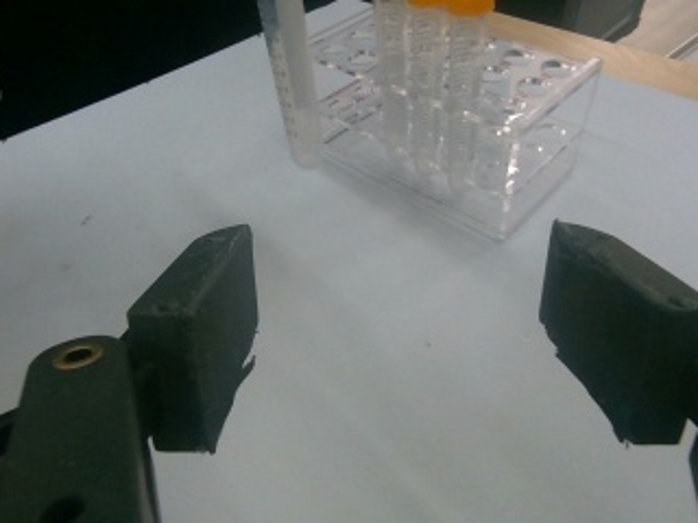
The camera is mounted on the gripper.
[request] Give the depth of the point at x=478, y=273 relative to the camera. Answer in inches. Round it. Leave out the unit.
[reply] 10
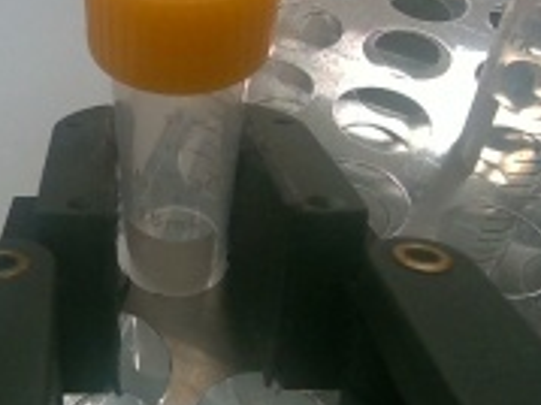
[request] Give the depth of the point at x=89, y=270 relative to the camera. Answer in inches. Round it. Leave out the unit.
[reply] 3
